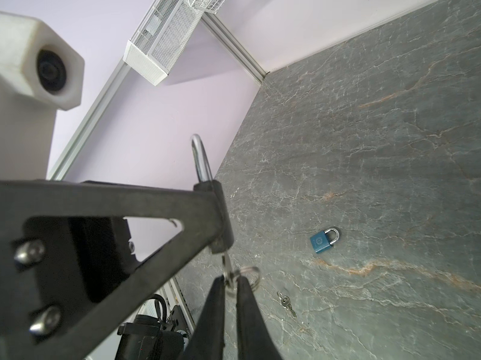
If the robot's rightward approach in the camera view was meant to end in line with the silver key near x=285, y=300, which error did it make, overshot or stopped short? stopped short
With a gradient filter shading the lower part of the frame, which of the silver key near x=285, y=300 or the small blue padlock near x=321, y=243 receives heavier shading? the silver key
